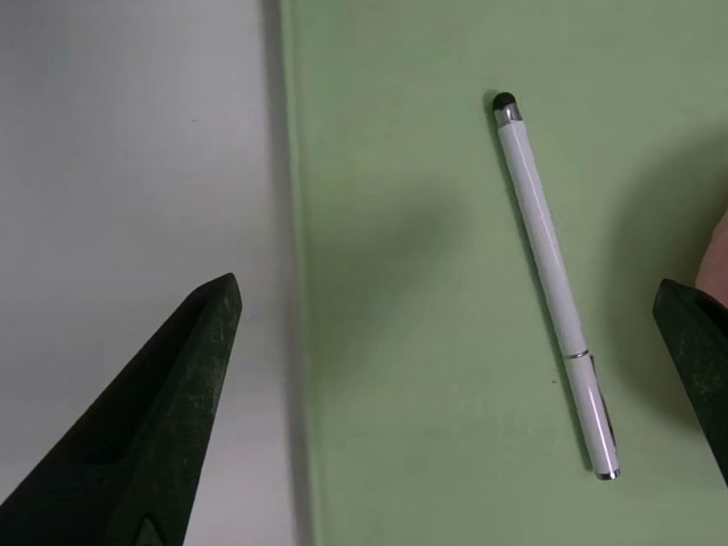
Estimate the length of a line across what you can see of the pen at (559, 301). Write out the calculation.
Real size: about 14.4 cm
Opposite edges: (500, 93), (611, 479)
Apparent size = sqrt((611 - 500)^2 + (479 - 93)^2) = 402 px
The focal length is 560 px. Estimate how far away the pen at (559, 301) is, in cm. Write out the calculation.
Distance = focal length * real size / apparent size = 560 * 14.4 / 402 = 20.1 cm
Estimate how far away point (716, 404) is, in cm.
9.8
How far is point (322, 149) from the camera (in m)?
0.188
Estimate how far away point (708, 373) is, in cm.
10.1
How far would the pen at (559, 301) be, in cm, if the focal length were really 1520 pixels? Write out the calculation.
Distance = focal length * real size / apparent size = 1520 * 14.4 / 402 = 54.4 cm
